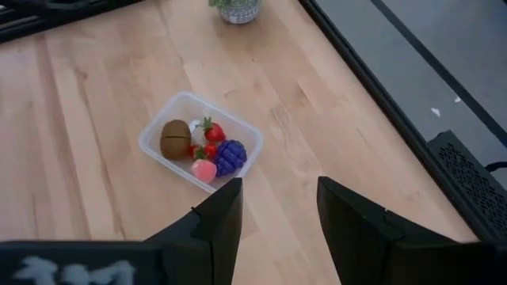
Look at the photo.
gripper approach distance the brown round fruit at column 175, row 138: 27.9 cm
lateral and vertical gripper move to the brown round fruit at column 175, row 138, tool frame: left 13.4 cm / down 7.5 cm
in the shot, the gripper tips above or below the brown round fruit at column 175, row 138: below
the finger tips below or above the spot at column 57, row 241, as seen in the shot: above
